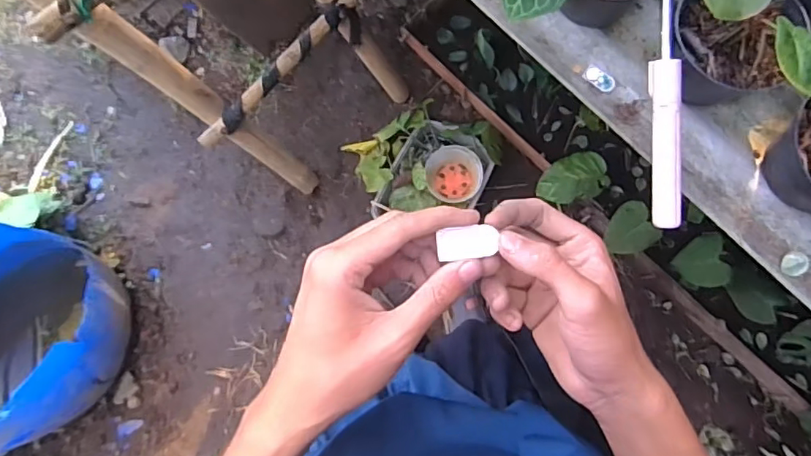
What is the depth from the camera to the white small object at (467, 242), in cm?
32.0
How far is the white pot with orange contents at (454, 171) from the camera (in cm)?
144.8
